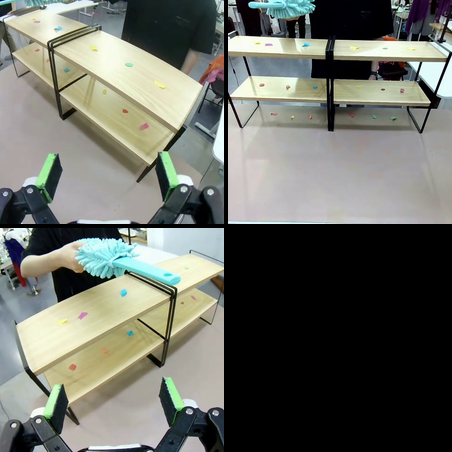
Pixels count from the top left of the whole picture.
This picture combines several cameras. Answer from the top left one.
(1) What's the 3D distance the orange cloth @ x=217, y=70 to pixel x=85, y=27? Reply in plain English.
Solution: A straight line from the orange cloth @ x=217, y=70 to pixel x=85, y=27 would be 157.2 cm long.
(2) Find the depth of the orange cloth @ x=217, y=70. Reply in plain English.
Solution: The orange cloth @ x=217, y=70 lies at roughly 150.4 cm from the camera.
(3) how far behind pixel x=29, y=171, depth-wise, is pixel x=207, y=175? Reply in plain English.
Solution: The camera's distance to pixel x=207, y=175 is greater than its distance to pixel x=29, y=171 by 74.7 cm.
